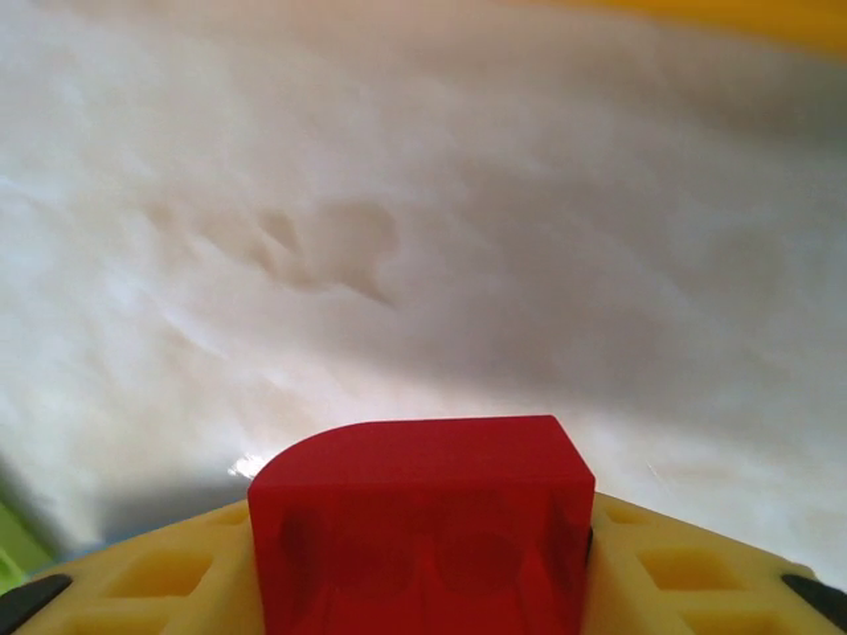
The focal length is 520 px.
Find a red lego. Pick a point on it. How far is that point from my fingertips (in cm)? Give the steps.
Where the fingertips would meet: at (427, 519), depth ~ 9.3 cm
Red lego: at (410, 528), depth ~ 6.7 cm
Forward = object depth - fingertip depth = 6.7 - 9.3 = -2.6 cm
Right of the fingertips ~ -0.2 cm
Down from the fingertips ~ -0.9 cm
Distance = sqrt(forward**2 + right**2 + down**2) = sqrt((-2.6)**2 + (-0.2)**2 + (-0.9)**2) = 2.8 cm
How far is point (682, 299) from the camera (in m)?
0.131
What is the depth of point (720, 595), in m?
0.059
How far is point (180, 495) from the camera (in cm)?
16.1
